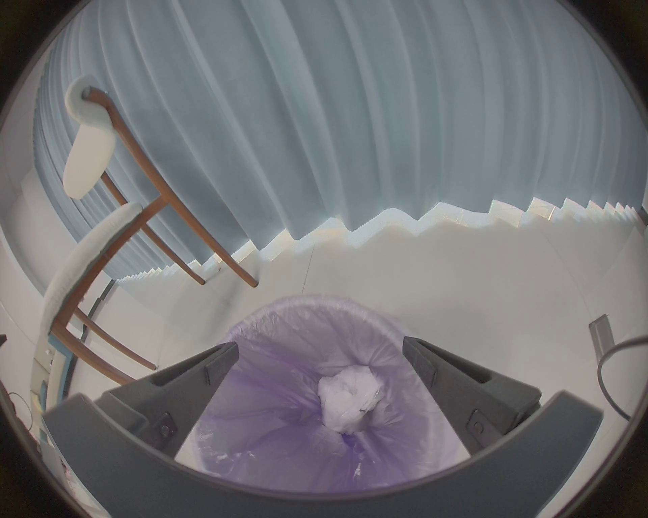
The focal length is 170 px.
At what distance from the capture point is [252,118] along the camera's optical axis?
35.2 centimetres

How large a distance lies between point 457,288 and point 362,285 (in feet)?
0.782

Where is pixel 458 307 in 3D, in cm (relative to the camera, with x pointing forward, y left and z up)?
(31.9, -29.9, -10.7)

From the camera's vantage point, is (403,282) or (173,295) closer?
(403,282)

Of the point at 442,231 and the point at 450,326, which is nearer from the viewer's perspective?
the point at 450,326

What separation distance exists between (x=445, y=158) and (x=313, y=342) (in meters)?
0.574

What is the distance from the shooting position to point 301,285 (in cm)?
51.9

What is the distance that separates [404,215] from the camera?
0.573 meters

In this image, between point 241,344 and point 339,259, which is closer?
point 241,344

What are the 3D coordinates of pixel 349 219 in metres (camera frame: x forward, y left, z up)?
(0.527, -0.081, 0.123)

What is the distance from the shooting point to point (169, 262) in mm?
915

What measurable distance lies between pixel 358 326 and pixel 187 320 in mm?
747

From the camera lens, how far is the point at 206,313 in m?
0.571

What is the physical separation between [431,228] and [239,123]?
0.625m

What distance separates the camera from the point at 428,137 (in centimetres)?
33.2

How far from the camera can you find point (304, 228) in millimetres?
606

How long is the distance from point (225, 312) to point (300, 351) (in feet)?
1.519

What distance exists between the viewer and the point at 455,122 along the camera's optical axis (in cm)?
31.1

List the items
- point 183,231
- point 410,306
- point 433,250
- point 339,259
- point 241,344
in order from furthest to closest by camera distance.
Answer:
1. point 183,231
2. point 339,259
3. point 433,250
4. point 410,306
5. point 241,344

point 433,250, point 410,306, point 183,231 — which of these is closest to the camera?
point 410,306

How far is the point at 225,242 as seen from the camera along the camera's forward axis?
2.293ft

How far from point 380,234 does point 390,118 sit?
13.56 inches

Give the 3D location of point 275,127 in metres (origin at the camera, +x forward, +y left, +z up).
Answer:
(0.395, 0.131, 0.358)
